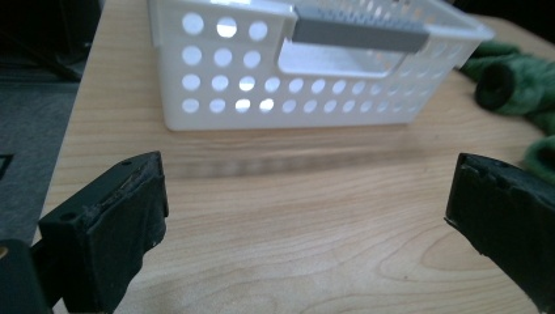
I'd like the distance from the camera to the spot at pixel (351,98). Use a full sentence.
From where the picture was taken, the spot at pixel (351,98) is about 8.0 inches away.

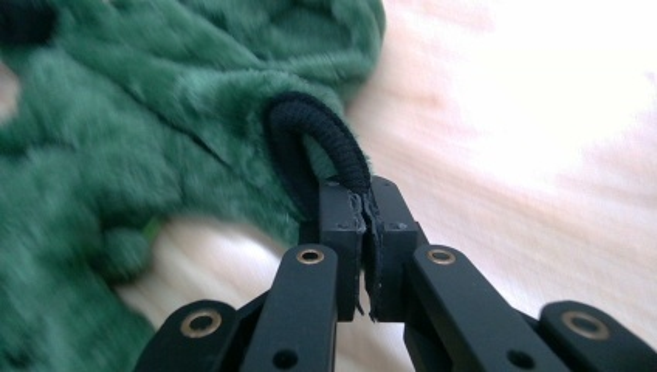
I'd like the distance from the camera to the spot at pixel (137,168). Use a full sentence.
From where the picture was taken, the spot at pixel (137,168) is about 4.5 inches away.

